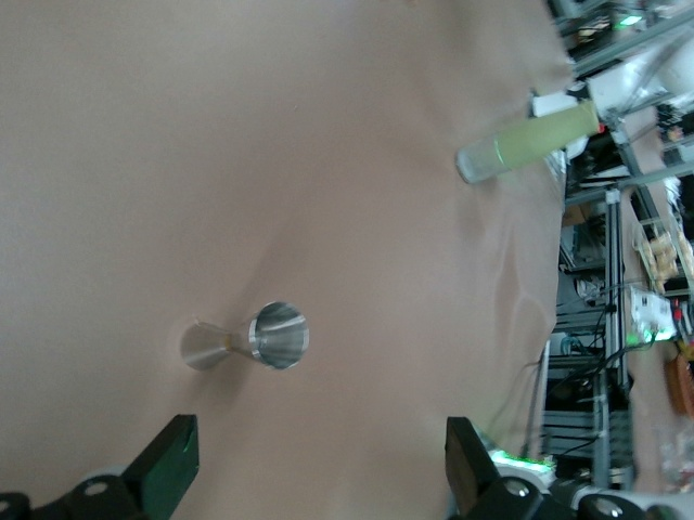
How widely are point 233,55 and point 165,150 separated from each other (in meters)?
0.150

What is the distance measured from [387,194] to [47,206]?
1.362 ft

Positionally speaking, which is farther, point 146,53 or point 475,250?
point 475,250

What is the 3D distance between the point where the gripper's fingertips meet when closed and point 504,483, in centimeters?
7.7

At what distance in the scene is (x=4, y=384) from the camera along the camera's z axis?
27.1 centimetres

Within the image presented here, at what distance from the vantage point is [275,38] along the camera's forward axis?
50.5cm

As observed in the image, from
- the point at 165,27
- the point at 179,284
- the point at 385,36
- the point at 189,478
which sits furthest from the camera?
the point at 385,36

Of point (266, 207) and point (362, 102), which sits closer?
point (266, 207)

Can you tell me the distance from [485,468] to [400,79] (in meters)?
0.684

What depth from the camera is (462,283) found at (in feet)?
2.345

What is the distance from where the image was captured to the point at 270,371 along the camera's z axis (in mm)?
416

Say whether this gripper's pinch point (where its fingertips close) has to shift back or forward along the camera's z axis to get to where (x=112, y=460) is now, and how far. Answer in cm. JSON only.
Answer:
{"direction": "forward", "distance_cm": 14.1}

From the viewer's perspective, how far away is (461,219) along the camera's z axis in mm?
752

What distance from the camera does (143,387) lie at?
0.329 metres

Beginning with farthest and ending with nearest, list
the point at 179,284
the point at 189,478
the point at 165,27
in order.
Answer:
the point at 165,27 → the point at 179,284 → the point at 189,478

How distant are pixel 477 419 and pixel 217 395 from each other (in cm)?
46.0

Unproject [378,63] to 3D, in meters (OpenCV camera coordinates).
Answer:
(0.044, -0.316, 0.655)

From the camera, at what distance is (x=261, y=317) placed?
30.8 cm

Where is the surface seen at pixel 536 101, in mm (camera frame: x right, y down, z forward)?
(525, -463, 1181)

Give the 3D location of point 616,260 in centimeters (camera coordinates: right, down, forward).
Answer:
(106.5, -1.6, 166.9)

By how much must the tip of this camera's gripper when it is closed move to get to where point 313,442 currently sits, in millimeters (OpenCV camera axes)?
(-28, 123, 272)

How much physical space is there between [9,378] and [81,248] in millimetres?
99

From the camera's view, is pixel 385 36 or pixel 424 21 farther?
pixel 424 21

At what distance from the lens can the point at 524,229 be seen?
96.1cm

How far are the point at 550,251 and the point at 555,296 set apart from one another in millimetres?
117

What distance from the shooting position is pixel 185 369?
0.356 meters

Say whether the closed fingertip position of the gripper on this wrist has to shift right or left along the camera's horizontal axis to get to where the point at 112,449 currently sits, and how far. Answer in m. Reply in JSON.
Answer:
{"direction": "left", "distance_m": 0.165}
